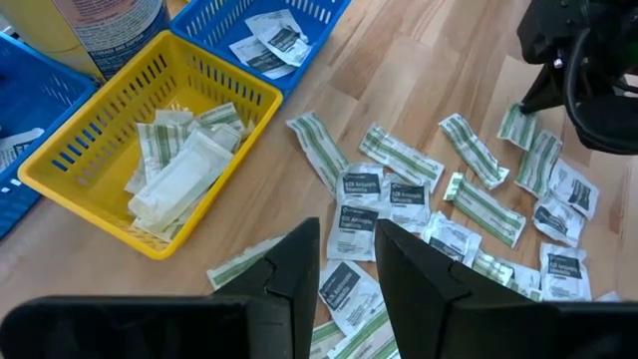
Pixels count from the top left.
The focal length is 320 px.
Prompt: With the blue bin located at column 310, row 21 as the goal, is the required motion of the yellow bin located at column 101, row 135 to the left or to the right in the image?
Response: right

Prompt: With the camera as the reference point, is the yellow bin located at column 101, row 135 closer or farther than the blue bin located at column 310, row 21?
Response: closer

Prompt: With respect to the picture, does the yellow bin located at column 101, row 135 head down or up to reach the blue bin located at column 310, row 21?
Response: up

